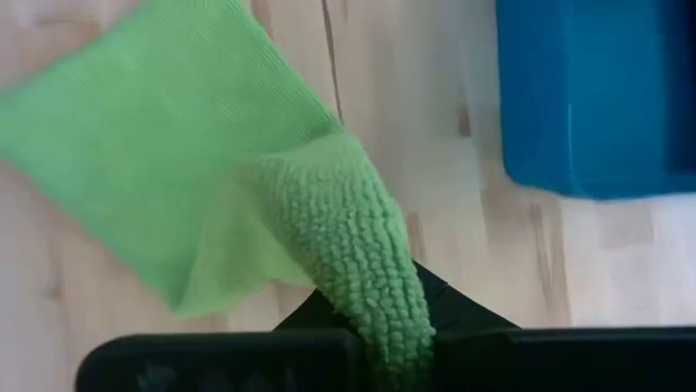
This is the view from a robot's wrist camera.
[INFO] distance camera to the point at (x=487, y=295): 24.4 centimetres
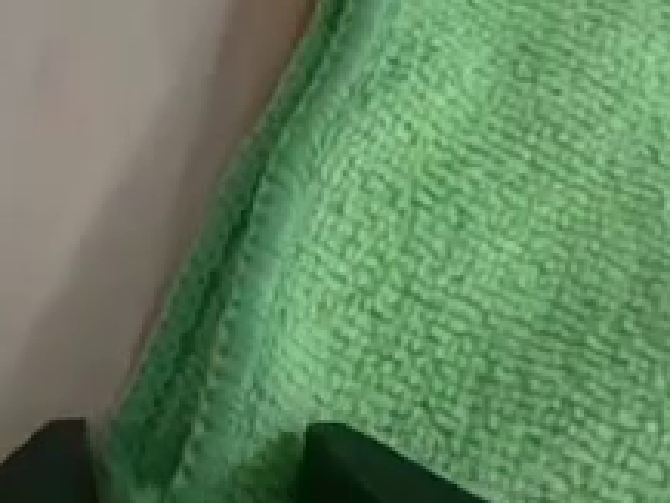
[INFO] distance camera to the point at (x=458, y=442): 12.1 centimetres
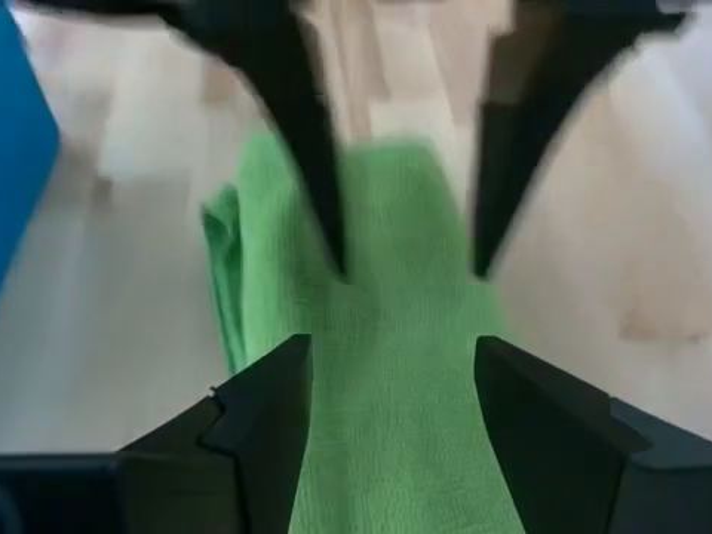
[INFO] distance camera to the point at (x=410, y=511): 14.1 centimetres
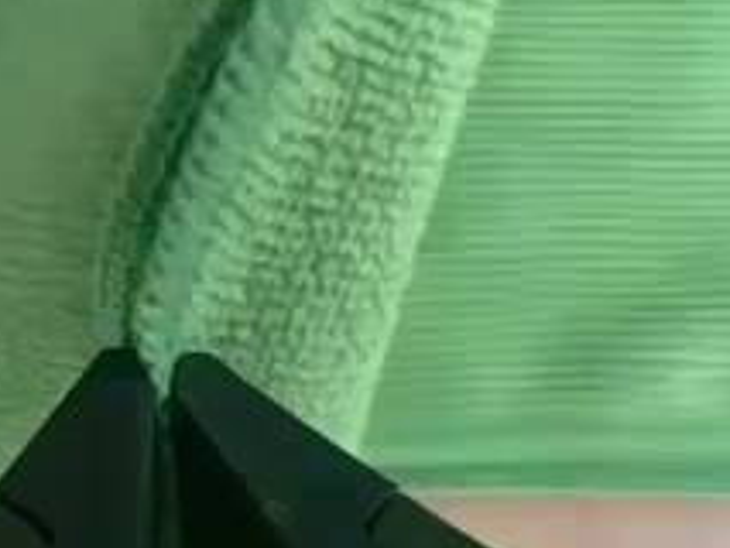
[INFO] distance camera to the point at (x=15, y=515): 6.9 centimetres
